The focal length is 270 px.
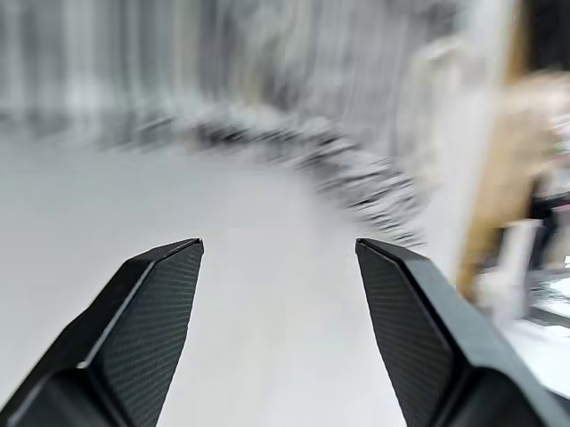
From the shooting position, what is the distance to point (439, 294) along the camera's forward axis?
0.198ft

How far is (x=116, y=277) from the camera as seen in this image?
0.07 m

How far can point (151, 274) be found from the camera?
0.07 m

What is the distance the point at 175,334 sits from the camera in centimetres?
8.0

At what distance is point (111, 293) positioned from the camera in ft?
0.20

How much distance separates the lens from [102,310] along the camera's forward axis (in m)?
0.06

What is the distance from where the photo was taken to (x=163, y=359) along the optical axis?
0.235 feet

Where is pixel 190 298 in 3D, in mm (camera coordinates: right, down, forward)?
(-32, 24, 94)

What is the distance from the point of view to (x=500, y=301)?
0.54 metres

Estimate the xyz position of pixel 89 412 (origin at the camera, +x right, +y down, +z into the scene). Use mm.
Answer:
(-40, 37, 55)

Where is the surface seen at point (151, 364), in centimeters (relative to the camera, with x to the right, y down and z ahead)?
(-3.2, 3.3, 6.6)

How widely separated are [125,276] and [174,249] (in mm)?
17

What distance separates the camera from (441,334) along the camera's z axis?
0.176ft
